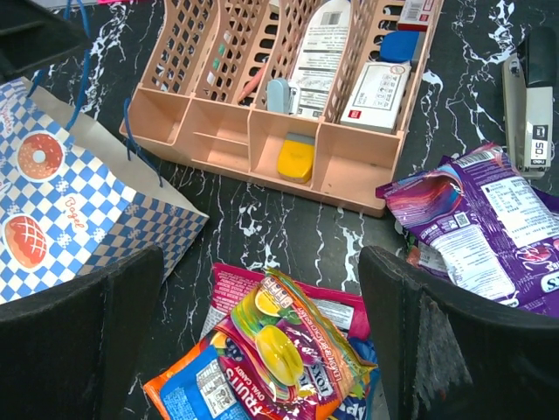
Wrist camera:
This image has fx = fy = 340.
Question: Which one is less deep in the scene, the spot at (245,82) or the spot at (357,235)? Use a full sentence.
Answer: The nearer to the camera, of the spot at (245,82) and the spot at (357,235), is the spot at (357,235).

Question: what depth is the spot at (380,213) at
Use a full sentence.
Answer: Along the camera's viewing axis, the spot at (380,213) is 38.4 cm out.

Question: Estimate the distance that separates the spot at (518,25) and the spot at (516,249). Use a full sentence.
Answer: The vector from the spot at (518,25) to the spot at (516,249) has a length of 30.2 cm.

Question: Which one's further back, the spot at (518,25) or the spot at (516,249)? Use a full sentence.
Answer: Between the spot at (516,249) and the spot at (518,25), the one that lies farther from the camera is the spot at (518,25).

Question: distance camera the spot at (16,388)
Use a full sentence.
Answer: The distance between the lens and the spot at (16,388) is 6.4 cm.

Question: What's the camera depth reading for the spot at (276,195)? Use a full sentence.
Answer: Looking through the camera, the spot at (276,195) is about 44.1 cm away.

Question: What is the direct line distance between the spot at (16,388) and the spot at (276,195)? Use a full sentence.
Answer: The distance of the spot at (16,388) from the spot at (276,195) is about 38.4 cm.

